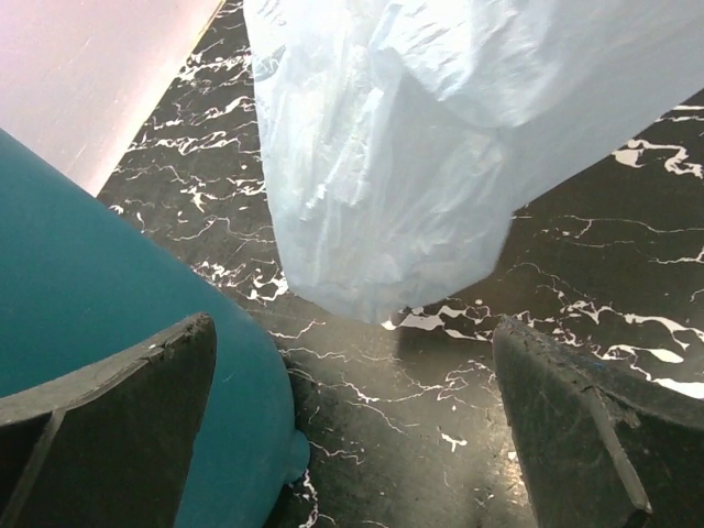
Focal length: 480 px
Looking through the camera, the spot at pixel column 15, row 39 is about 57.6 cm away.
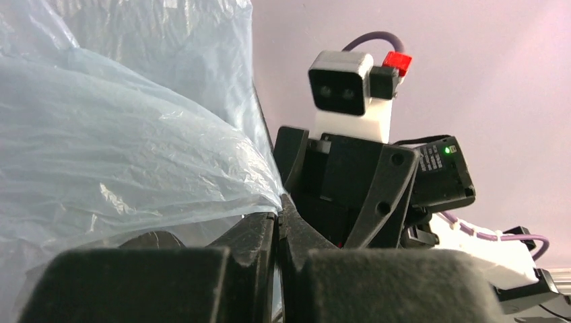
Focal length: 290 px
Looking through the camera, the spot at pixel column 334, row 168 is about 21.2 cm away.
